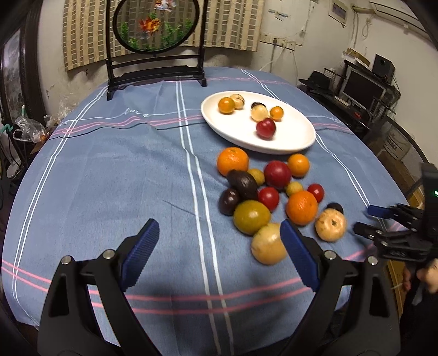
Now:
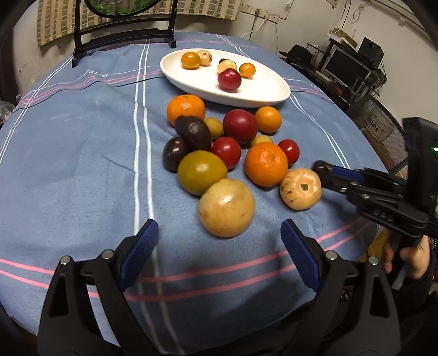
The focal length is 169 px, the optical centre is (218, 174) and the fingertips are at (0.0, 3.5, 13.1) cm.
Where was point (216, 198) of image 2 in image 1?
[266, 238]
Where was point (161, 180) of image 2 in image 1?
[218, 223]
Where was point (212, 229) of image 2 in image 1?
[262, 259]
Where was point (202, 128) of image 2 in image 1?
[252, 183]
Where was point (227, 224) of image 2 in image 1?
[273, 256]
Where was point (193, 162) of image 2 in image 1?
[246, 210]
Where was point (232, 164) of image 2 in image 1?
[273, 208]
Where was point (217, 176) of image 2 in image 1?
[265, 221]
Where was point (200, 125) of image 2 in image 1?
[250, 180]
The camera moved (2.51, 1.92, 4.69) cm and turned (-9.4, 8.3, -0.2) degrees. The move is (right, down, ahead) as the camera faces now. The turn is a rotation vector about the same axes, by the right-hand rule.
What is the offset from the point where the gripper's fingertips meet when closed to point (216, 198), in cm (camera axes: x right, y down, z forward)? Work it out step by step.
Match in image 1: (266, 238)
Lens distortion: too large to triangulate
Estimated depth ≈ 11.6 cm
Right of the camera = (x - centre x) × depth / focal length = (216 - 218) × 11.6 / 169 = -0.1 cm
Down from the camera = (y - centre y) × depth / focal length = (198 - 174) × 11.6 / 169 = 1.6 cm
Offset = (right, down, depth) - fingertips = (-0.1, 1.6, 11.6) - (0.0, 3.5, 13.1) = (-0.1, -1.9, -1.5) cm
Between the fingers? no
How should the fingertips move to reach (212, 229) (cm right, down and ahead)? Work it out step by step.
Match in image 1: (262, 259)
Lens distortion: too large to triangulate
Estimated depth ≈ 11.7 cm
Right of the camera ≈ -0.4 cm
Down from the camera ≈ 4.0 cm
Offset = (right, down, depth) - fingertips = (-0.4, 4.0, 11.7) - (0.0, 3.5, 13.1) = (-0.4, 0.5, -1.4) cm
Between the fingers? yes
